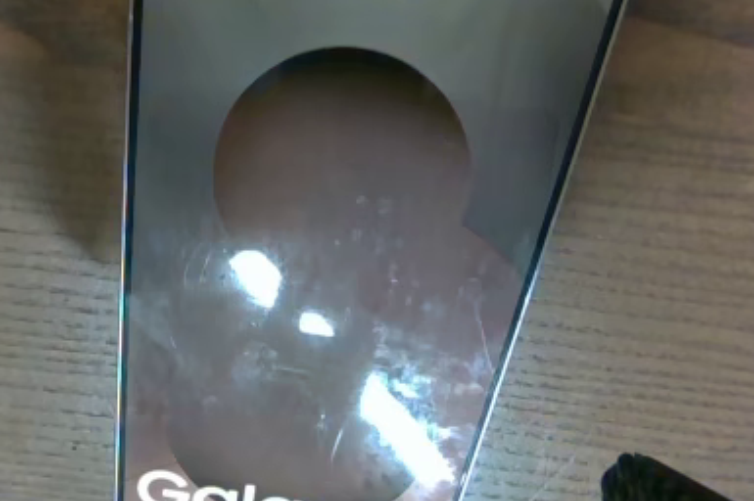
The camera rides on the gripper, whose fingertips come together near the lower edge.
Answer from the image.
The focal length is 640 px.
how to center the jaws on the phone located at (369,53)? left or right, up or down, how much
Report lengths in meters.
Right by 0.012 meters / up by 0.058 meters.
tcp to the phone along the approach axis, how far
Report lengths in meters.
0.036 meters.
